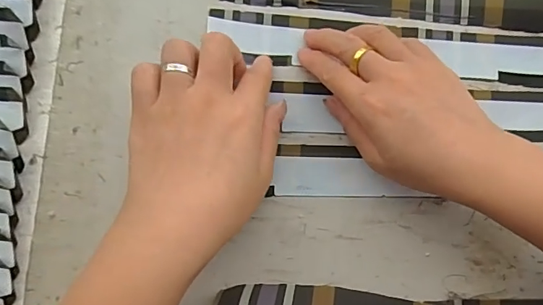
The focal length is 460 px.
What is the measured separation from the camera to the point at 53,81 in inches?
12.75

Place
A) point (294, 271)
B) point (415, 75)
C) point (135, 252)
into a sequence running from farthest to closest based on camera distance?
point (294, 271)
point (415, 75)
point (135, 252)

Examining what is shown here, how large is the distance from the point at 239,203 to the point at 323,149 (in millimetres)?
91

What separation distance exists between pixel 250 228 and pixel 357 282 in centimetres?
8.1

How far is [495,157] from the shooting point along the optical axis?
23.9 centimetres

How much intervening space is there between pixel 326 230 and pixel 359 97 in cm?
9.5

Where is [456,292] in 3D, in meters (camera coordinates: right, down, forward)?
(0.128, 0.097, 0.293)

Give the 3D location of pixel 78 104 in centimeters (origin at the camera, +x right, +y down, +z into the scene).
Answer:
(-12.0, -3.0, 32.3)

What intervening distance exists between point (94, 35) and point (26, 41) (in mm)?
37

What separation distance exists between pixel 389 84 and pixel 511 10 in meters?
0.136

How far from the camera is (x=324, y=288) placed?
289 millimetres

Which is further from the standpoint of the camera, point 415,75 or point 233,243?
point 233,243

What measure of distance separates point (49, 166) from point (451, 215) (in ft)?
0.870

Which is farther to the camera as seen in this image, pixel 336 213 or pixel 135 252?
pixel 336 213

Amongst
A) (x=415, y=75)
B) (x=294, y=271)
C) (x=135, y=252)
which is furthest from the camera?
(x=294, y=271)

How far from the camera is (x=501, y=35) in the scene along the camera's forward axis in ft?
1.045

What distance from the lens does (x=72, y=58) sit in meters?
0.326

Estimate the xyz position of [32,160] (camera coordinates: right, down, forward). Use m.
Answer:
(-0.146, 0.006, 0.317)

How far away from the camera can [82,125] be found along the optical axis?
32.1 centimetres

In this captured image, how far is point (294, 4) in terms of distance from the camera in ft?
1.077

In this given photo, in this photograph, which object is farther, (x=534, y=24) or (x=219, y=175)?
(x=534, y=24)

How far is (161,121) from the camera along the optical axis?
0.257 meters

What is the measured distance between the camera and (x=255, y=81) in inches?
10.87
